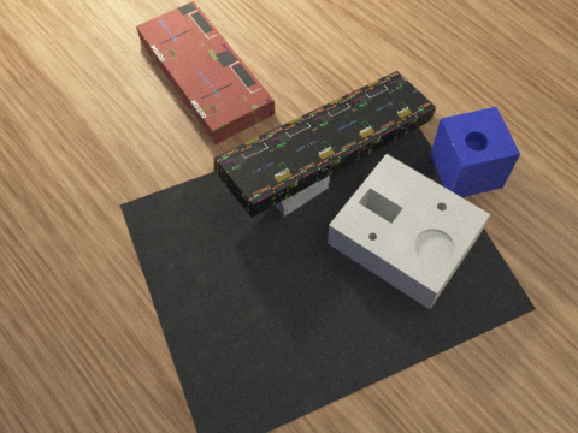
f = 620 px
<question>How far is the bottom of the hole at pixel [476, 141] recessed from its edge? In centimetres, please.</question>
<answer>1.6 cm</answer>
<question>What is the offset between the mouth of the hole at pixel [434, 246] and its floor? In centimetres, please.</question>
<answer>0.4 cm</answer>
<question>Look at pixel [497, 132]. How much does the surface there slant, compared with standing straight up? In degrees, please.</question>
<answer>90°</answer>
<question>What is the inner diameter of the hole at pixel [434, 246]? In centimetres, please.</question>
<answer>4.0 cm</answer>
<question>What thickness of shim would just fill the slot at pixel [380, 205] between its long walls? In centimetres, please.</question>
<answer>2.2 cm</answer>
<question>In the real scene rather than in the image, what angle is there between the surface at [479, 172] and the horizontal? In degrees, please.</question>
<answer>90°</answer>
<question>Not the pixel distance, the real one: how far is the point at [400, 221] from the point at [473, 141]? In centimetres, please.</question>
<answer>12.5 cm</answer>
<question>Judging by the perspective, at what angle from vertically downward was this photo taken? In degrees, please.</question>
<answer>29°</answer>
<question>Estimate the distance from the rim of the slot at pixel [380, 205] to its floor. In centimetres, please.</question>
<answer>3.4 cm</answer>
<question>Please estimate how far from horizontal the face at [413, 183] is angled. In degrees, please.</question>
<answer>0°</answer>
